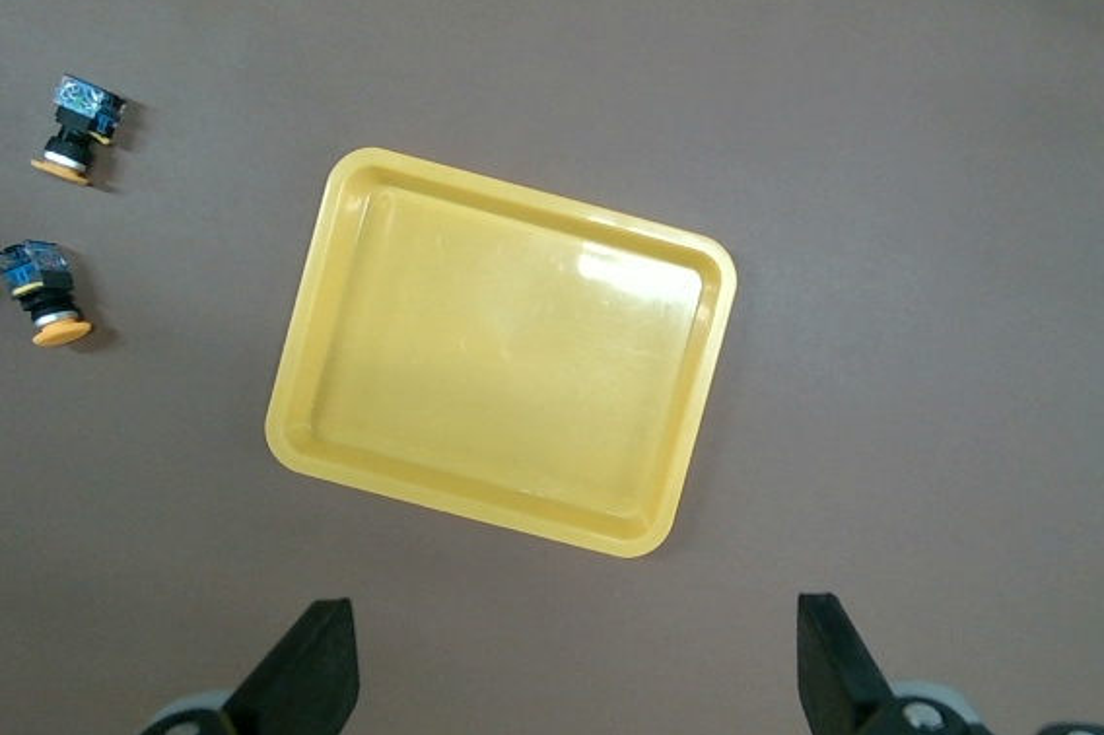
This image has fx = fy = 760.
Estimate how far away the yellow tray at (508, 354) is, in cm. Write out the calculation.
Real size: about 33.6 cm
Edge pixels: (295, 299), (705, 408)
Size in the image = sqrt((705 - 295)^2 + (408 - 299)^2) = 424 px
Depth = focal length * real size / size in the image = 760 * 33.6 / 424 = 60.2 cm
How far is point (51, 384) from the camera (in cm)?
61.6
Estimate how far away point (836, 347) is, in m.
0.624
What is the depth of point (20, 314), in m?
0.615
